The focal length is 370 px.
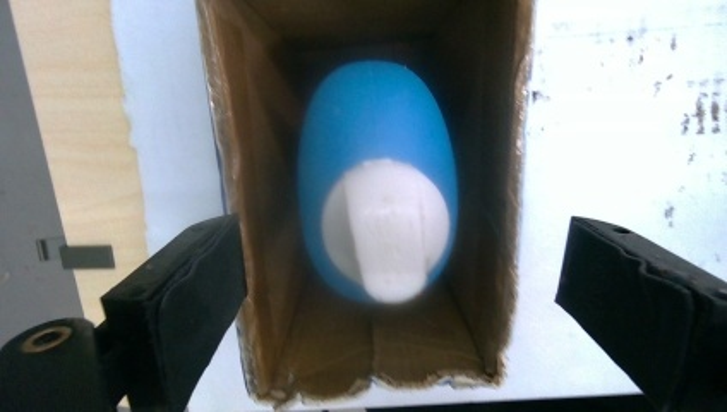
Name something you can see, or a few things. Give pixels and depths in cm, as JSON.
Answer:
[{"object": "box", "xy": [258, 162], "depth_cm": 14.8}, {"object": "white cap", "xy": [378, 213], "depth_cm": 8.8}]

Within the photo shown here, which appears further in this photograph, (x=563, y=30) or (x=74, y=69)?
(x=74, y=69)

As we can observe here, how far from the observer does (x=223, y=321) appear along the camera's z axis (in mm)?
85

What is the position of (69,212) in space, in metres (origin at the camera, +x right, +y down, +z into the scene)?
(-0.251, 0.005, 0.314)

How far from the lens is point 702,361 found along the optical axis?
0.201 ft

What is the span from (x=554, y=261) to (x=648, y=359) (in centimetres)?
25.0

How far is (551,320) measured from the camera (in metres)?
0.309

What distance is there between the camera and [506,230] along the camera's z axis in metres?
0.126

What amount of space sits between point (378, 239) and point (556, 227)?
0.831ft

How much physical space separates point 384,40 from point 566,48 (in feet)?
0.440

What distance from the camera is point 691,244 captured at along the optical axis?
0.973ft

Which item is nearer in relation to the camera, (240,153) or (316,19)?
(240,153)

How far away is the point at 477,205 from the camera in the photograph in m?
0.146

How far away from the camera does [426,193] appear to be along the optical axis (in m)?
0.091

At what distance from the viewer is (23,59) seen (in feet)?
0.947

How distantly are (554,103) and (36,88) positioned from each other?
15.81 inches

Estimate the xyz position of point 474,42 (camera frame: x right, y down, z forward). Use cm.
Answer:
(4.4, -6.5, 14.7)
